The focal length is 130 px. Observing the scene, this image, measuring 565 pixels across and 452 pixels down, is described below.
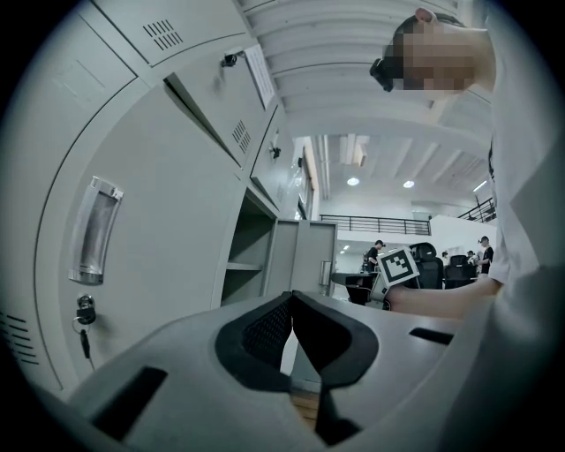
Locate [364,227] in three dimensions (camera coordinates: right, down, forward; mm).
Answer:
(3728, 55, 5787)

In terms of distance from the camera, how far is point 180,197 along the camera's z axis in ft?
0.567

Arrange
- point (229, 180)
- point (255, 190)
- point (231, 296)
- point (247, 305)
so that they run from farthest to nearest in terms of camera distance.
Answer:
1. point (231, 296)
2. point (255, 190)
3. point (229, 180)
4. point (247, 305)

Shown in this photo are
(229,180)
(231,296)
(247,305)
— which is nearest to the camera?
(247,305)

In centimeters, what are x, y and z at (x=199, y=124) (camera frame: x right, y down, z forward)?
(-15.3, -18.1, 17.9)

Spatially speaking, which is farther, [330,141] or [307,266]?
[330,141]

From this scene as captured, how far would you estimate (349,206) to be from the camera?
6.133 metres

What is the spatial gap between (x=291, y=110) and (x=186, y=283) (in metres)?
1.950

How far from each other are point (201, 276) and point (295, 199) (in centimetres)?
86.7

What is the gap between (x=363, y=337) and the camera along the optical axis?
4.5cm

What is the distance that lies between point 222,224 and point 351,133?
1.704 m

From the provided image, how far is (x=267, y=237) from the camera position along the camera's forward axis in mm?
582

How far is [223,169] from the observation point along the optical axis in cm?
25.7

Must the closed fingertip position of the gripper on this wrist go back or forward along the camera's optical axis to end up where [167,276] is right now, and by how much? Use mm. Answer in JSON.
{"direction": "forward", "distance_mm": 44}

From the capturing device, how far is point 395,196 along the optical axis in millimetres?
5258

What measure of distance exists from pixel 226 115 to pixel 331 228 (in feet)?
1.610

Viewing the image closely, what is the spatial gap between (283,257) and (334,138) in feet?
15.351

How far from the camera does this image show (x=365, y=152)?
3836 mm

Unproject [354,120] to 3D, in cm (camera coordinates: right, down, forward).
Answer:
(73.2, -112.2, 110.2)

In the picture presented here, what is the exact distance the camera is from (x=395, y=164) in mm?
3850

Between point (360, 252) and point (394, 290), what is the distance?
6715mm

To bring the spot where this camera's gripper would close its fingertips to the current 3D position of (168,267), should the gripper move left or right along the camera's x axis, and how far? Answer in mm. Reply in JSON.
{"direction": "left", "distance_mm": 182}

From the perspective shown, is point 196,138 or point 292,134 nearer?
point 196,138

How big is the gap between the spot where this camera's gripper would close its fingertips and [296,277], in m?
0.405

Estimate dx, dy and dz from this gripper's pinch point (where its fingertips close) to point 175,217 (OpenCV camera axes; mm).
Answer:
(-173, -66, 58)

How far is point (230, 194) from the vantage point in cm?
28.9

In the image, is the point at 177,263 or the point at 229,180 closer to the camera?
the point at 177,263
